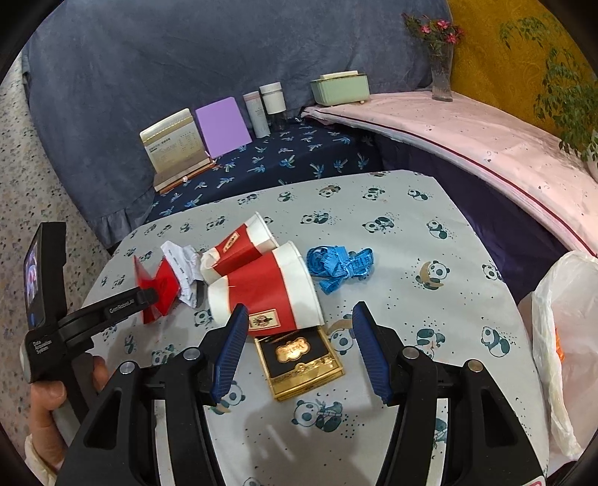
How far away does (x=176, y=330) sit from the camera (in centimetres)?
21.7

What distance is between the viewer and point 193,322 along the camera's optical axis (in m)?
0.221

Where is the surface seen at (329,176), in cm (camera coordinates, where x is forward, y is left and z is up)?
(65.3, -8.4, 22.1)

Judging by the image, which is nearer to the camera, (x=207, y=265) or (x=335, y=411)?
(x=335, y=411)

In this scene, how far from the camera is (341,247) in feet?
0.704

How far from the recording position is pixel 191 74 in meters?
0.583

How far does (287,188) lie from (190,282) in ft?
0.739

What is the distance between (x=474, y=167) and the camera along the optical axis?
0.283 meters

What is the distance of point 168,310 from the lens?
240 mm

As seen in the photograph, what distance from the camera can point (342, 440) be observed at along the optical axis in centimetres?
11.8

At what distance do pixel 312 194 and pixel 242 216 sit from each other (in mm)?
113

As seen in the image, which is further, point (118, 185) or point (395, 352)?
point (118, 185)

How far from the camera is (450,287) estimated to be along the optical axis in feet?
0.596

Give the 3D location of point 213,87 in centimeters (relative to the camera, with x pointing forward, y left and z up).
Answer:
(66.2, 32.6, 61.3)

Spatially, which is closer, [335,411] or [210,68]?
[335,411]

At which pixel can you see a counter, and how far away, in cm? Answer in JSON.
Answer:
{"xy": [464, 317], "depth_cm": 15.6}

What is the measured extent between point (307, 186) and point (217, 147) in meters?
0.557

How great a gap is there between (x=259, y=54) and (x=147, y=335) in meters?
0.918
